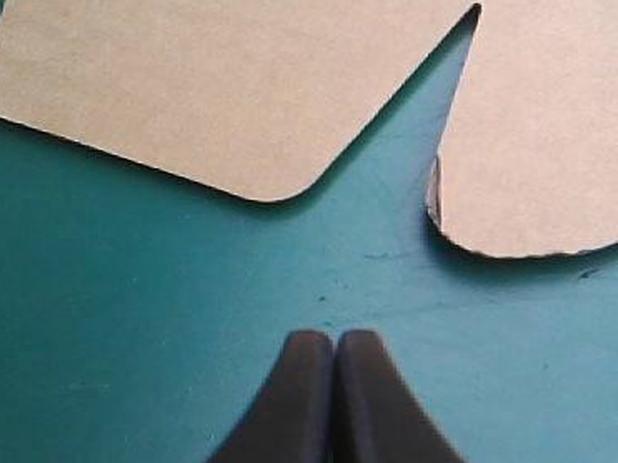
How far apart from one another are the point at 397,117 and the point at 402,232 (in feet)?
0.14

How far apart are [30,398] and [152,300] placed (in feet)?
0.14

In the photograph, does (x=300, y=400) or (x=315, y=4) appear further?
(x=315, y=4)

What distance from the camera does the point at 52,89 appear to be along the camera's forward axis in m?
0.28

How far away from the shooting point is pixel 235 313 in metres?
0.25

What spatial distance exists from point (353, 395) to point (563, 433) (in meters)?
0.15

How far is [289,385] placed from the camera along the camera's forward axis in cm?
10.1

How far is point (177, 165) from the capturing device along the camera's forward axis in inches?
10.40

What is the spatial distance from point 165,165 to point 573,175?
0.13 m

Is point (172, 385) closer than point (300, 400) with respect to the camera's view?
No

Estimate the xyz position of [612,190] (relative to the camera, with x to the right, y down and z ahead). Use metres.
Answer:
(0.093, -0.013, 0.251)

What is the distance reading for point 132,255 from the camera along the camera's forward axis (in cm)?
25.5

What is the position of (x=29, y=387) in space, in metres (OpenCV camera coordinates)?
(-0.079, 0.044, 0.241)

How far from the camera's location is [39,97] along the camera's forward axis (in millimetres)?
277

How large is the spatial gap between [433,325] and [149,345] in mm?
83

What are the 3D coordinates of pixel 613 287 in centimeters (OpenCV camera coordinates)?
(8.9, 1.6, 24.1)

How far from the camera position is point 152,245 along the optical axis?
0.839ft

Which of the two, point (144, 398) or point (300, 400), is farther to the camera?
point (144, 398)

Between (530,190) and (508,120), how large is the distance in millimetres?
25

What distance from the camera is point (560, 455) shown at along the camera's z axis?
22.4 centimetres

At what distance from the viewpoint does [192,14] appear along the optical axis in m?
0.29
